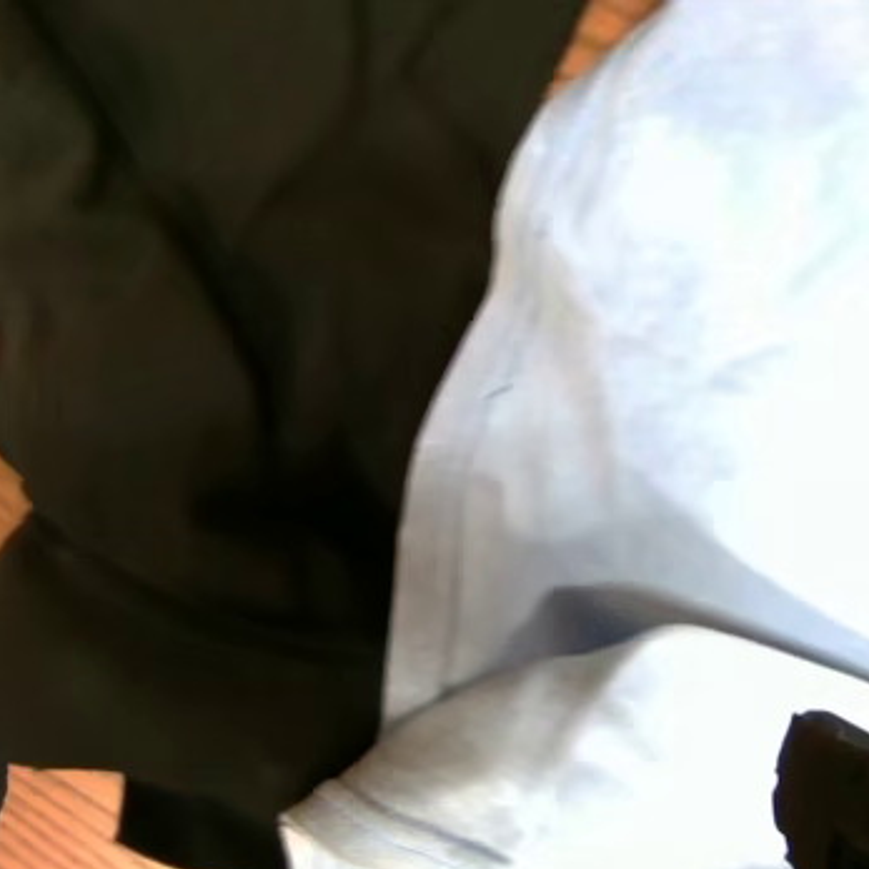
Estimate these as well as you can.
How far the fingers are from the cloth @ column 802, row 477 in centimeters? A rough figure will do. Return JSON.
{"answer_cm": 19}
